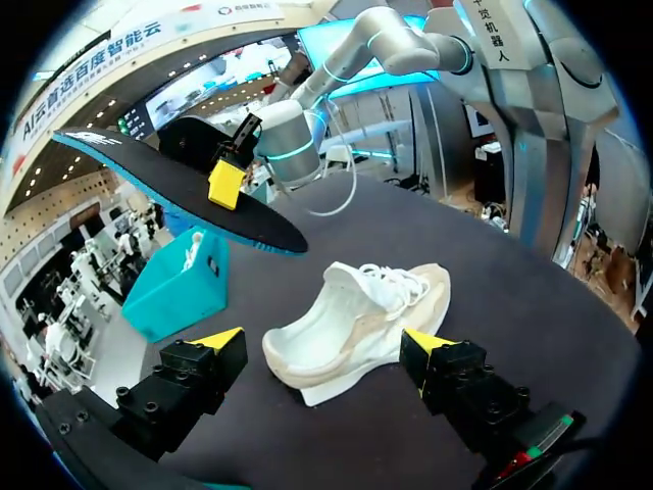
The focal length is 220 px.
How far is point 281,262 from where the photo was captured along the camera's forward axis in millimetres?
567

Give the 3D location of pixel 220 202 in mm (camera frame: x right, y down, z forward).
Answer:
(-71, -33, 135)

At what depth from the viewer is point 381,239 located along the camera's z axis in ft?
1.658

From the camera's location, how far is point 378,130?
2167 mm

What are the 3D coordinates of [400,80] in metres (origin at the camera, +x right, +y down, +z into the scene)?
(0.564, -1.258, 1.156)

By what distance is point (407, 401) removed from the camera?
0.685 ft

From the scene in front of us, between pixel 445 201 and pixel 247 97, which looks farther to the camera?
pixel 247 97

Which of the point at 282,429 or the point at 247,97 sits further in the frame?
the point at 247,97

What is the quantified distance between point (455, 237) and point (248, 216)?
1.440 feet

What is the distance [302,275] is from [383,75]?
152.1 cm

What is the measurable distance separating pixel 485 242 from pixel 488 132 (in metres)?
1.791

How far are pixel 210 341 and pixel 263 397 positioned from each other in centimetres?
27.4

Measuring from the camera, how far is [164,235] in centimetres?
205.3

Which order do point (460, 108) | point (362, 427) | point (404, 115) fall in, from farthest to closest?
1. point (404, 115)
2. point (460, 108)
3. point (362, 427)

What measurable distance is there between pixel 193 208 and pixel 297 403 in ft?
0.933

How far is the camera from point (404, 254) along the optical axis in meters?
0.434

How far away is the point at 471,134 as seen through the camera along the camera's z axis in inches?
51.04

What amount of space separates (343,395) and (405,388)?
8.4 centimetres

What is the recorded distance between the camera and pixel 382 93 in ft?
9.557

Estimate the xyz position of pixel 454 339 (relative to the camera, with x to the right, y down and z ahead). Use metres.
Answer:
(0.188, 0.129, 0.251)

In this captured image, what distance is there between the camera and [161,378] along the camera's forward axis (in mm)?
46

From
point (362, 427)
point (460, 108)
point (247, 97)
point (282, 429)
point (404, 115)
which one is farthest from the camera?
point (247, 97)

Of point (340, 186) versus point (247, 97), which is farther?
point (247, 97)
